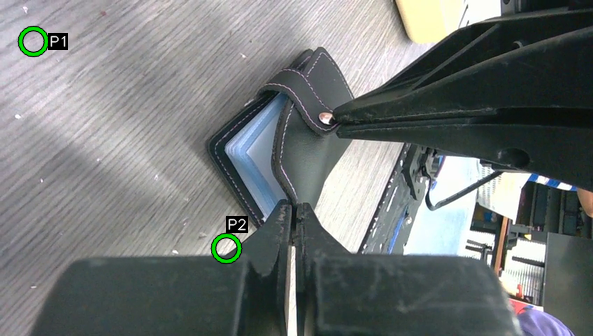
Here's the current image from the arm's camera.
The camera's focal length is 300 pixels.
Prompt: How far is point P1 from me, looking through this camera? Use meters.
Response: About 0.094 meters.

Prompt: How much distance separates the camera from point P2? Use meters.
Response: About 0.164 meters.

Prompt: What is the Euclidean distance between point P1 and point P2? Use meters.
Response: About 0.118 meters.

